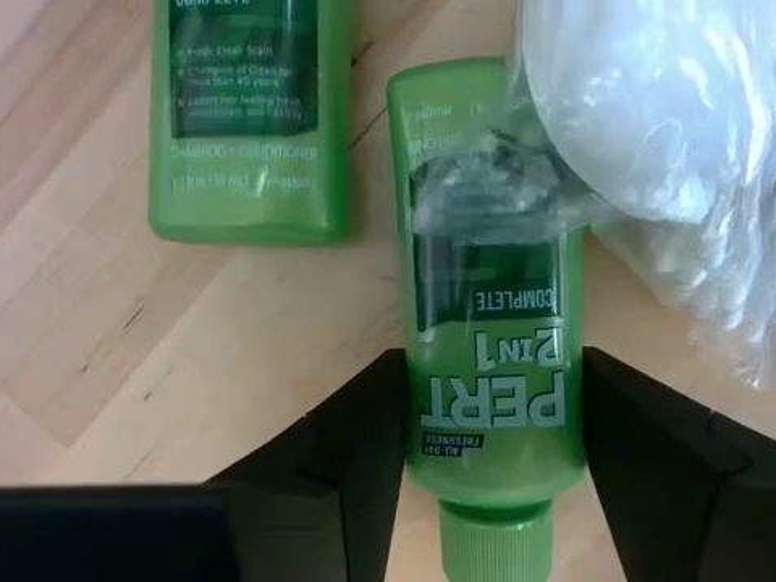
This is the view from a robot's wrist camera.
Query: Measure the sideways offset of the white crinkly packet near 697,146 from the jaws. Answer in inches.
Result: Right by 1.1 in.
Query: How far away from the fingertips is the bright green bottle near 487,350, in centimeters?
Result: 2.4 cm.
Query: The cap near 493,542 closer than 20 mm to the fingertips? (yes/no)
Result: No.
